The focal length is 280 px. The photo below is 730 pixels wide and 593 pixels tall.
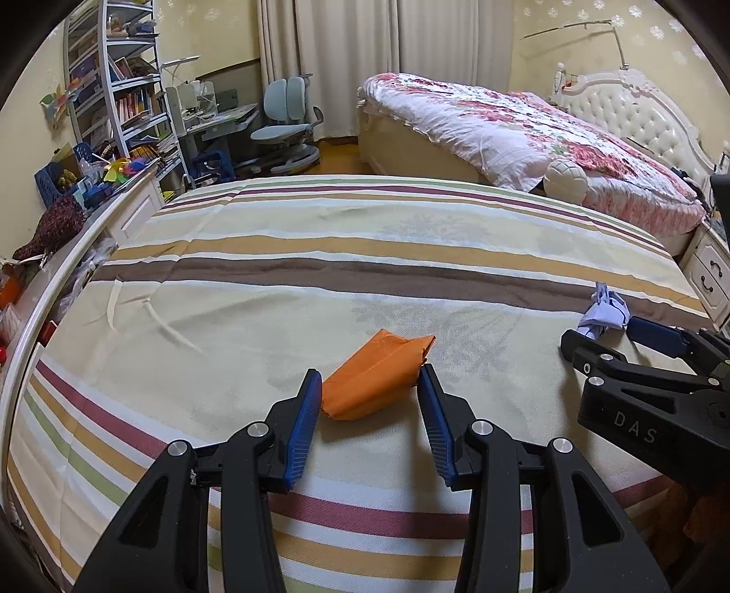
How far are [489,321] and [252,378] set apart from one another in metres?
0.138

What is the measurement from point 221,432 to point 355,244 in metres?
0.159

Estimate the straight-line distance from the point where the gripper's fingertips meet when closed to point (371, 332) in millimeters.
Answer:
32

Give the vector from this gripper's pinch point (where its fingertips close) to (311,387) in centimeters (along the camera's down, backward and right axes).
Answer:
(-0.3, 2.5, -2.2)

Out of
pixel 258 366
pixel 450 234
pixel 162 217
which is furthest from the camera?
pixel 162 217

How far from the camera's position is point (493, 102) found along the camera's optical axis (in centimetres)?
105.6

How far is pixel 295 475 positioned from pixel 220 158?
1.912 meters

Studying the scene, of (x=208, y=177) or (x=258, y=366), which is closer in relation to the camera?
(x=258, y=366)

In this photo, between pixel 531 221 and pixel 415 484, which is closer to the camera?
pixel 415 484

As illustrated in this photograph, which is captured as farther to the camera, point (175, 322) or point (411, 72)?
point (411, 72)

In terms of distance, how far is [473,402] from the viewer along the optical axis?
0.124m

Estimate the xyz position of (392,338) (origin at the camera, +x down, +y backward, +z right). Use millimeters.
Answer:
(15, -130, 11)

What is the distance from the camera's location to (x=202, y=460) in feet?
0.213

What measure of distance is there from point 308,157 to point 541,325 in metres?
2.218

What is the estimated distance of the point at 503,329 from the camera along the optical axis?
0.498 ft

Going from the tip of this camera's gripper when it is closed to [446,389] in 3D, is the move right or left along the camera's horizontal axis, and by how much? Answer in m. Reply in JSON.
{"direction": "right", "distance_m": 0.039}

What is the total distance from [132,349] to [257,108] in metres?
2.597

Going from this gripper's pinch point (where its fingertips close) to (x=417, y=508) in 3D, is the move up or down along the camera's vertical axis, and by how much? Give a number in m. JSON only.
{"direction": "down", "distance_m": 0.048}

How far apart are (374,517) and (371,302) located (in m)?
0.119

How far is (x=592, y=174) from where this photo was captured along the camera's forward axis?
440 millimetres

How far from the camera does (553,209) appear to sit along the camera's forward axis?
0.841 feet

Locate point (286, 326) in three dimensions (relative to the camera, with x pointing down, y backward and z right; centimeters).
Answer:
(1.2, -15.9, -4.8)

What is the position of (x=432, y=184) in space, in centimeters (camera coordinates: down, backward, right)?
(-13.8, -28.7, 7.2)

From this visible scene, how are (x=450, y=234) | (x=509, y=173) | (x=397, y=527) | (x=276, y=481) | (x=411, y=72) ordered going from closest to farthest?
1. (x=276, y=481)
2. (x=397, y=527)
3. (x=450, y=234)
4. (x=509, y=173)
5. (x=411, y=72)

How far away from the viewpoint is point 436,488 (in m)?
0.098

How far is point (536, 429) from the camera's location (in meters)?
0.110

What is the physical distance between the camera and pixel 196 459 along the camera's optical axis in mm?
64
